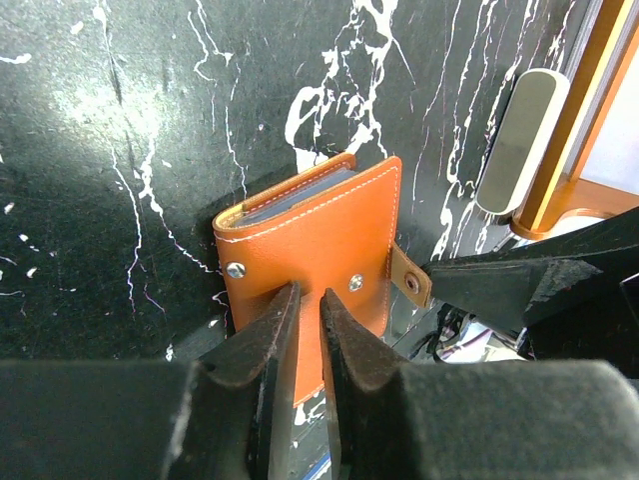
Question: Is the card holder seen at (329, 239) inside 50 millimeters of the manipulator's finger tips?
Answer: yes

